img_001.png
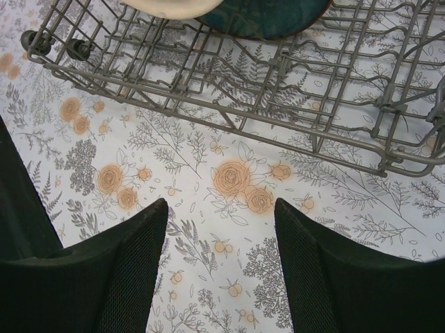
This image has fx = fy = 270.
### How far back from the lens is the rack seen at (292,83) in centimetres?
31.6 cm

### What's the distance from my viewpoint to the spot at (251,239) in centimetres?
29.1 cm

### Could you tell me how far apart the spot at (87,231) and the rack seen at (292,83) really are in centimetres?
32.1 cm

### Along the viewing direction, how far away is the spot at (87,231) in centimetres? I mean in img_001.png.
36.0 cm

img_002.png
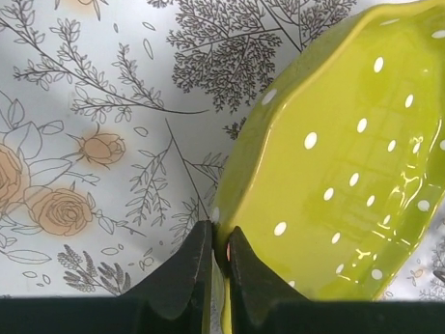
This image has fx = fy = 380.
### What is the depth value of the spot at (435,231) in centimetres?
29.9 cm

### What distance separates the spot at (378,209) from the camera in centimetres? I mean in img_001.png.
26.0 cm

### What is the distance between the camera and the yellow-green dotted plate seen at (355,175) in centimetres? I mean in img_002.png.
20.4 cm

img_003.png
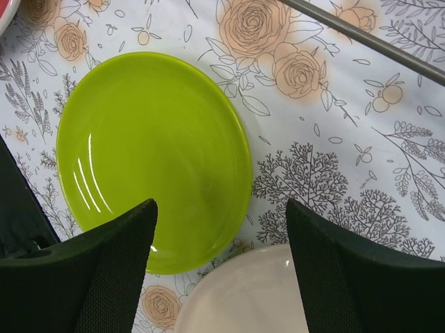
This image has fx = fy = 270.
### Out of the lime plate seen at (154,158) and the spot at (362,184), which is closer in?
the spot at (362,184)

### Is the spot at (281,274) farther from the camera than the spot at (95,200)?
no

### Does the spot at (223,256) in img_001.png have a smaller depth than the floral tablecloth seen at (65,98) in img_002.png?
no

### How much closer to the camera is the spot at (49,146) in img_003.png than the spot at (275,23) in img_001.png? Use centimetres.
7.4 cm

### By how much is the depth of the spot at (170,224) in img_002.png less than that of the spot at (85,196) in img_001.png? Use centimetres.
16.0 cm

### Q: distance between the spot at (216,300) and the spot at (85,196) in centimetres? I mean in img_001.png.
22.6 cm

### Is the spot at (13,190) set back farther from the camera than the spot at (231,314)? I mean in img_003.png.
yes

